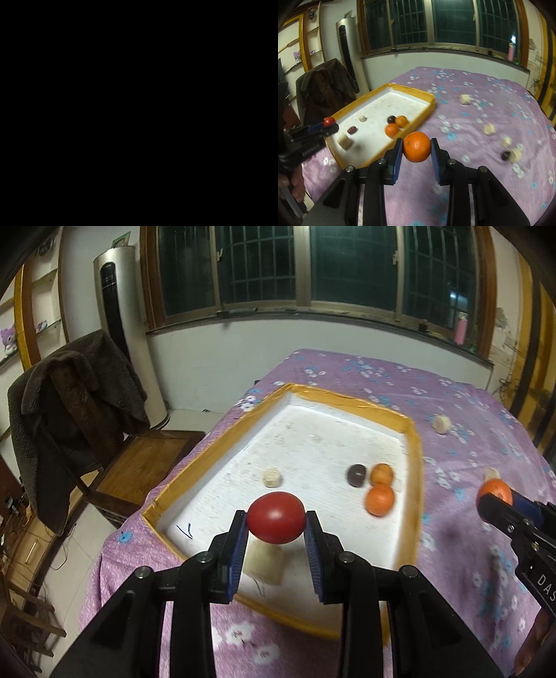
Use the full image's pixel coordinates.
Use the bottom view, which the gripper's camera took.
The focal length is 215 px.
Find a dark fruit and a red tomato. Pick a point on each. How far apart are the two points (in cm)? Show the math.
Dark fruit: at (356, 475), depth ≈ 22.9 cm
Red tomato: at (276, 517), depth ≈ 10.1 cm
Difference in the image plane ≈ 9.1 cm
Depth difference = 22.9 − 10.1 = 12.8 cm
Distance = √(difference in the image plane² + depth difference²) = √(9.1² + 12.8²) = 15.7 cm
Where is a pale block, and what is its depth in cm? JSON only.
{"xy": [266, 565], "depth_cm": 16.2}
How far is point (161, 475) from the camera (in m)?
0.638
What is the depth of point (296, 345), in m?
1.220
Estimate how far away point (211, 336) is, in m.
1.313
